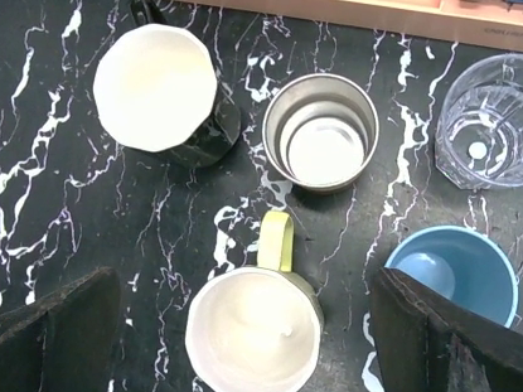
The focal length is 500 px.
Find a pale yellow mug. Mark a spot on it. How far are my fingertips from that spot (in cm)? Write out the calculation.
Where the fingertips would meet: pixel (244, 277), depth ~ 14.9 cm
Pale yellow mug: pixel (252, 334), depth ~ 33.4 cm
Ahead = object depth - fingertip depth = 33.4 - 14.9 = 18.5 cm
Right of the fingertips ~ -0.5 cm
Down from the fingertips ~ 5.9 cm
Total distance = sqrt(ahead**2 + right**2 + down**2) = sqrt(18.5**2 + (-0.5)**2 + 5.9**2) = 19.4 cm
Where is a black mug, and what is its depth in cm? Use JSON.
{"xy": [155, 86], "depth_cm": 32.4}
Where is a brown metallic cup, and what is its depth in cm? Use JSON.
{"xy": [320, 132], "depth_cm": 40.8}
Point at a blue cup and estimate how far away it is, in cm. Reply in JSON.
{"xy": [450, 275], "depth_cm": 38.4}
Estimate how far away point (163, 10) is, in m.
0.441
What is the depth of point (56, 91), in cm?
45.2
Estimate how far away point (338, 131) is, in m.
0.405
